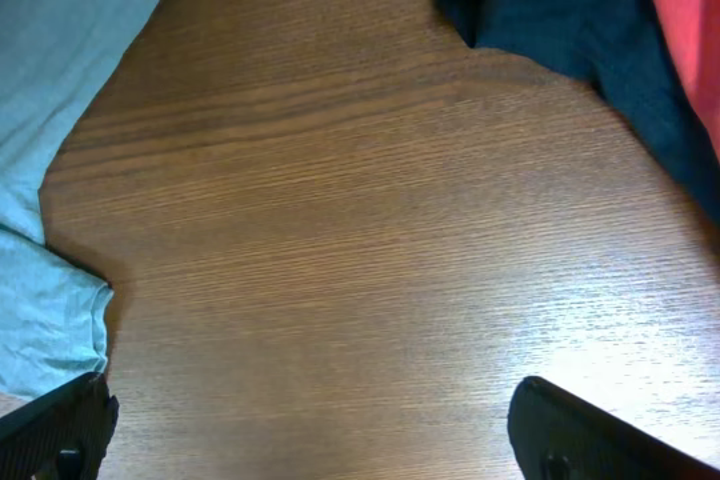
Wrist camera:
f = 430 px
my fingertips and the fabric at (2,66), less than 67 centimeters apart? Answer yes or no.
Yes

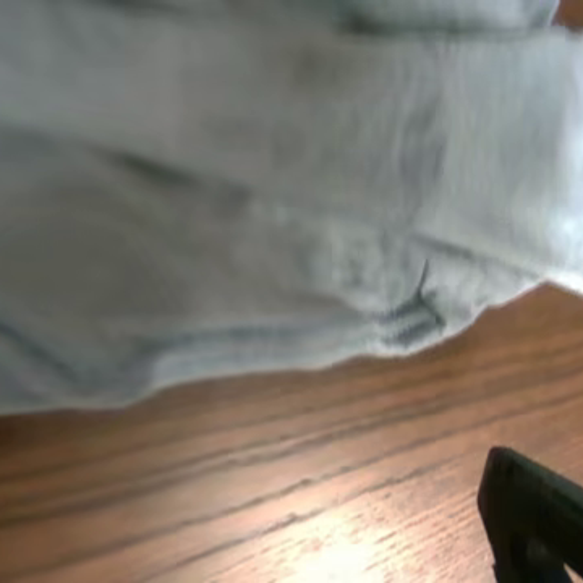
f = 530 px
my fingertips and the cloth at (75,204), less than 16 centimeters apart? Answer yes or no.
Yes

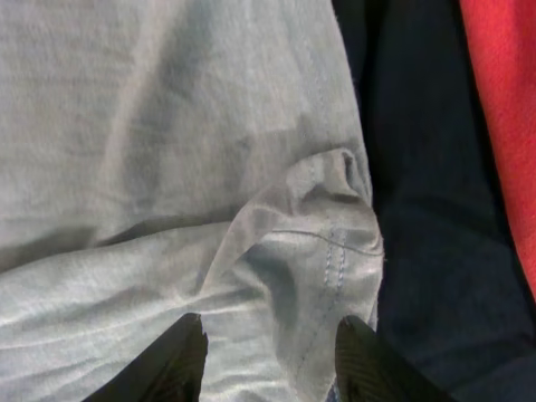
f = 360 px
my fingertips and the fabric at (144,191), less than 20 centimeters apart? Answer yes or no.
Yes

